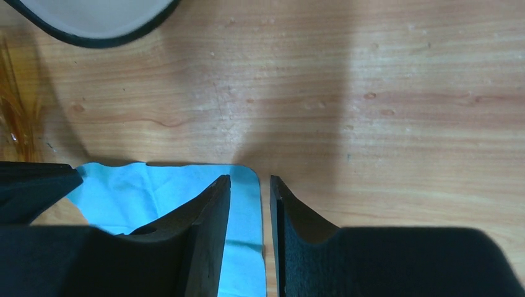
### Report fingertip-to-light-blue cloth at (155, 192) range.
2.7 inches

### Would you need to slide right to line up with the sunglasses at (19, 117)? Write 1 for yes and 0 for no.
0

### How far forward must the end effector still travel before its fingertips draw even with the sunglasses at (19, 117)?
1.5 inches

